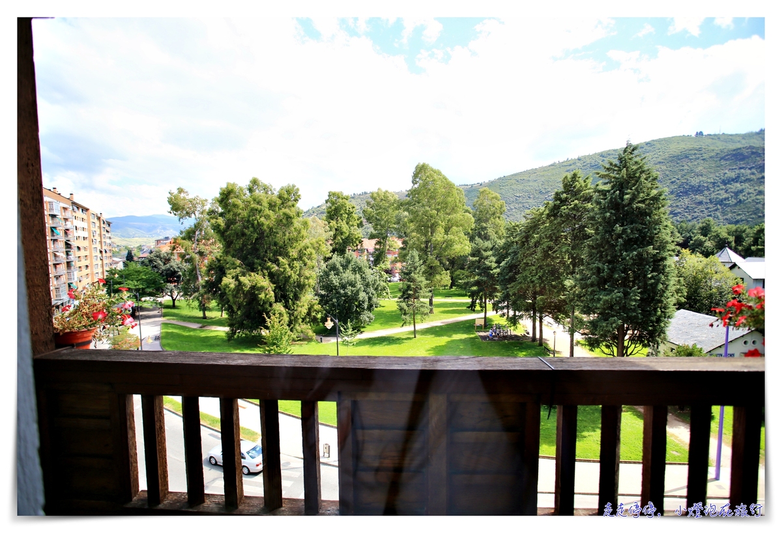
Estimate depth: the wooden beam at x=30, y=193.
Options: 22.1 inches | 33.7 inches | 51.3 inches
51.3 inches
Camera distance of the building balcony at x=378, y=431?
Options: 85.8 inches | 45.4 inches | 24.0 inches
45.4 inches
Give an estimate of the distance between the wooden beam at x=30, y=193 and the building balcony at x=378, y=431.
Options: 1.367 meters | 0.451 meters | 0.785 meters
1.367 meters
